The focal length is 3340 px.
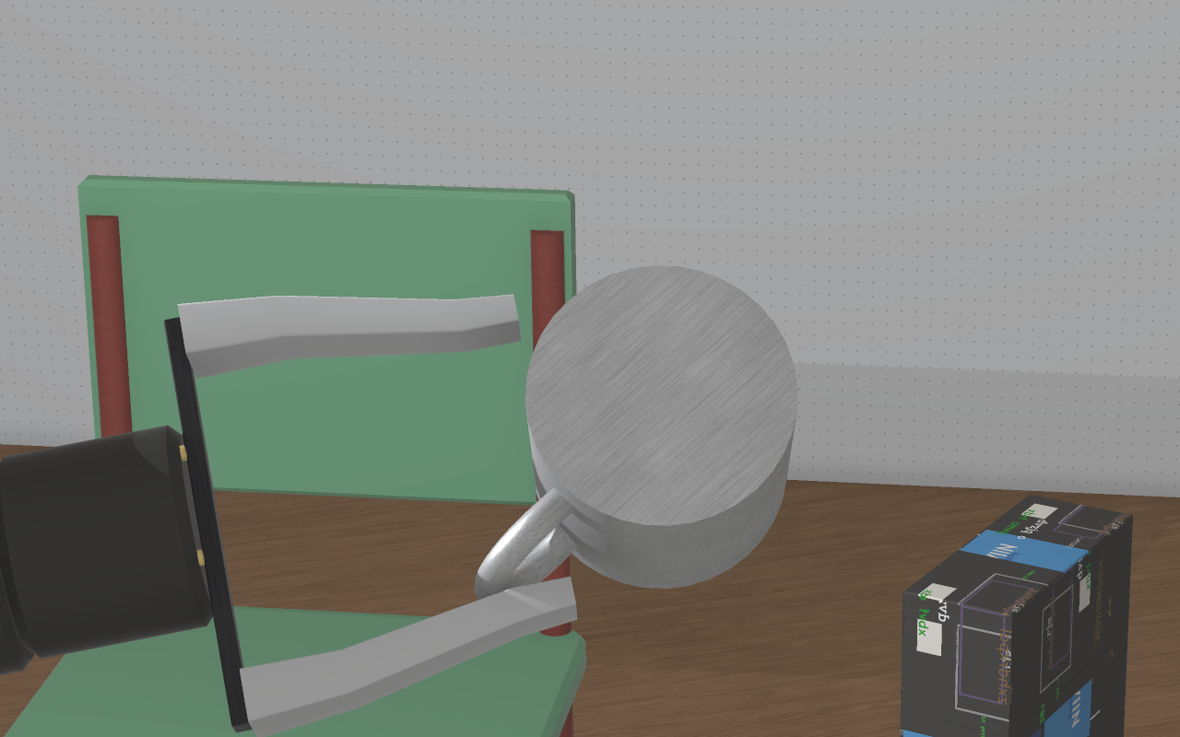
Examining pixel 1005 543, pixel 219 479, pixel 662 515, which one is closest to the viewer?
pixel 662 515

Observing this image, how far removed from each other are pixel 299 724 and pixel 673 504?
13.9 centimetres

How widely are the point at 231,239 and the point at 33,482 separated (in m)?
1.784

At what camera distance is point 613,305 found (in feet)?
3.374

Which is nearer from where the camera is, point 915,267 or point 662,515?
point 662,515

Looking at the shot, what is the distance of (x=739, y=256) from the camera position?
4.352 metres

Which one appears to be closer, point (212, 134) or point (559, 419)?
point (559, 419)

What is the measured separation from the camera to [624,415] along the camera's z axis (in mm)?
1018

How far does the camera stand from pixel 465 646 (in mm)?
1029

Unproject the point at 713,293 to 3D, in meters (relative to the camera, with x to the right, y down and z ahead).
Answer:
(0.038, -0.023, 1.029)

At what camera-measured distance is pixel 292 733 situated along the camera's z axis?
105.85 inches

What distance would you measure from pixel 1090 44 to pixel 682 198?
1.839 ft

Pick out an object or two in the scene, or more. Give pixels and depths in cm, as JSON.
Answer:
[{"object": "mug", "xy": [652, 433], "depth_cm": 101.6}]

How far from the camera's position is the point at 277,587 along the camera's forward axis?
4.131 metres

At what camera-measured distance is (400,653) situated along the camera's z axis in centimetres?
102.5

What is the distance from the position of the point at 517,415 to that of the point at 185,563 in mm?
1792

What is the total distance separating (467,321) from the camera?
1.058 metres

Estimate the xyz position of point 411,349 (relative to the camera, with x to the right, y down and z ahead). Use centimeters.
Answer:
(-5.7, -0.6, 107.3)
